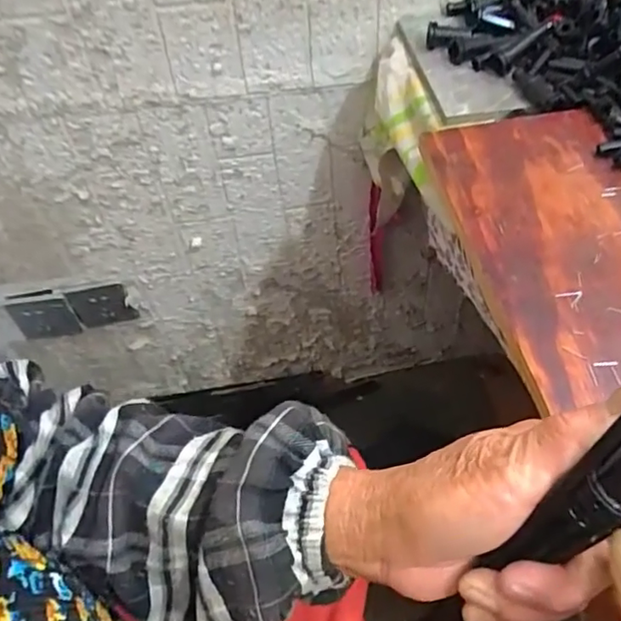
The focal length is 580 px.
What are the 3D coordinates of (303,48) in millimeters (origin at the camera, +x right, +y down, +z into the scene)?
(-5, -301, 699)

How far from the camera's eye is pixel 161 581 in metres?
0.289

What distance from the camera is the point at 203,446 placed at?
0.944 feet

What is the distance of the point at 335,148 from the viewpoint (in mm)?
819

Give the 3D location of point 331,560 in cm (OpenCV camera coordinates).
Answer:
(1.0, 11.0, 24.7)

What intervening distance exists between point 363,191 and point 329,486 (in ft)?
2.290

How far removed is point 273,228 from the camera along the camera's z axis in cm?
91.5

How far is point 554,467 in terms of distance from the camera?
0.649 feet

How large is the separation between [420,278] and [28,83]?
663 mm

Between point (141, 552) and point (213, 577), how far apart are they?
50mm

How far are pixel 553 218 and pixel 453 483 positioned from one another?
301mm

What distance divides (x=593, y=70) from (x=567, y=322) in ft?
0.994

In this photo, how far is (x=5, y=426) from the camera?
0.912 feet

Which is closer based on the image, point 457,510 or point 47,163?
point 457,510

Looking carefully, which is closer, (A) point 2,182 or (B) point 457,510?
(B) point 457,510

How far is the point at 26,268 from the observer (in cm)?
90.3

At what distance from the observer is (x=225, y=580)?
9.63 inches

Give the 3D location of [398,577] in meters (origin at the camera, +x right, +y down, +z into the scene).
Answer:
(0.037, 0.112, 0.232)

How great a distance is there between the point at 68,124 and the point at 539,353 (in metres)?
0.620

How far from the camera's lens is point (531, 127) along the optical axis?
519mm

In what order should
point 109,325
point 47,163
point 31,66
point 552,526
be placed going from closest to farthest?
point 552,526
point 31,66
point 47,163
point 109,325

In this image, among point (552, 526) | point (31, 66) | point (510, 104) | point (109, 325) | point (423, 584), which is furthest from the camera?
point (109, 325)

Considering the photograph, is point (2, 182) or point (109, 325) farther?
point (109, 325)
